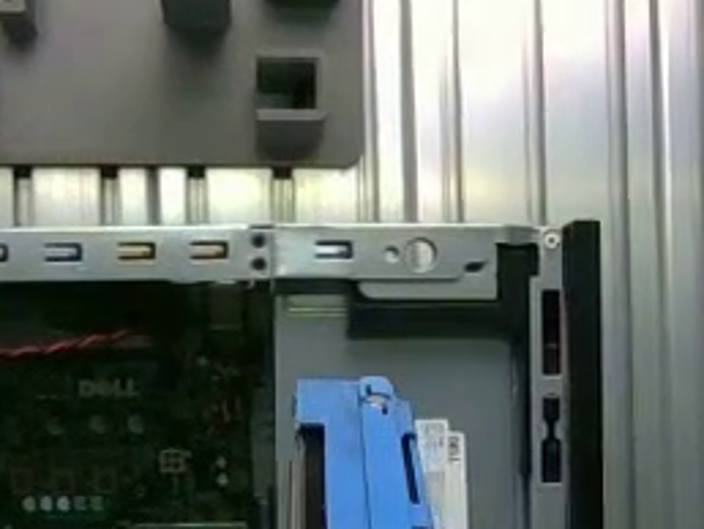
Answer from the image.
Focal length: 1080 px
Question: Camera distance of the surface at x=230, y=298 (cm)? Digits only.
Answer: 45.4

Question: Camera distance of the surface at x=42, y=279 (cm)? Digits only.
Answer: 32.4

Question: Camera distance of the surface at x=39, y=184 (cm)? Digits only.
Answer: 50.1

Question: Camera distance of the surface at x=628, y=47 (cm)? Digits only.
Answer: 53.5

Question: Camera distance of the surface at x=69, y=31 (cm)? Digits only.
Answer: 50.6

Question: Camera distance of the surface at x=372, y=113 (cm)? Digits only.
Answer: 52.0

